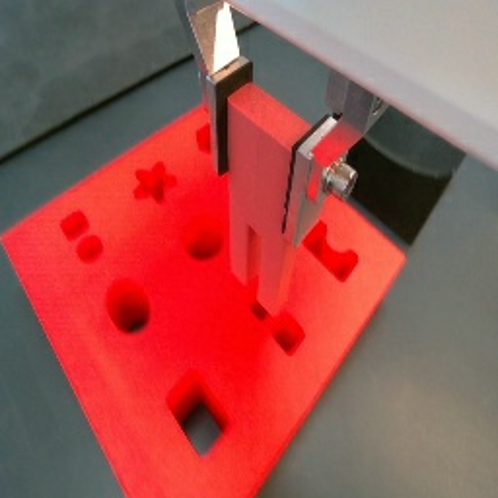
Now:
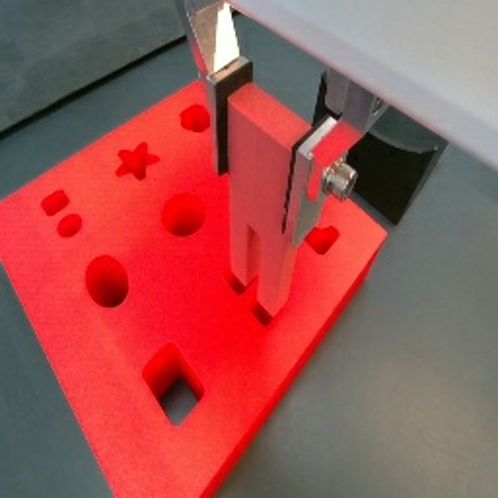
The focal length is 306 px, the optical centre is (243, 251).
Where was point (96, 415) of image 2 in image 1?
[122, 445]
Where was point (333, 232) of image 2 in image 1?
[353, 257]
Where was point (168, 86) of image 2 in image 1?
[180, 102]
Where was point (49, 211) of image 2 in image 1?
[69, 233]
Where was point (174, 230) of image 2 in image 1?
[193, 253]
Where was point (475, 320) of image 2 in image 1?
[493, 343]
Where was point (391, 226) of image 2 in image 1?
[408, 247]
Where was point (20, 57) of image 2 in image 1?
[36, 75]
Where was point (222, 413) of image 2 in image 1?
[248, 443]
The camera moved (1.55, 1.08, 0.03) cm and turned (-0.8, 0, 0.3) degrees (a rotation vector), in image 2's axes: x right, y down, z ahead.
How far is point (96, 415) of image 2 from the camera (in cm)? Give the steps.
Same point in image 1: (122, 445)
Lens distortion: small, but non-square pixels can throw off triangulation
Estimated depth ≈ 17.2 cm
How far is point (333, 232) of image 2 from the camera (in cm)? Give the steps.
Same point in image 1: (353, 257)
Lens distortion: small
Corrected for the turn = (353, 257) rotated by (0.8, 0, -0.3) degrees = (353, 252)
Disparity in x = 353 - 333 = 20 px
Pixels from centre = 353 - 243 = 110 px
Depth = (focal length × move right - pixels from centre × move ahead) / disparity = (306 × 1.55 - 110 × 0.03) / 20 = (474.3 - 3.3) / 20 = 471 / 20 = 23.6 cm
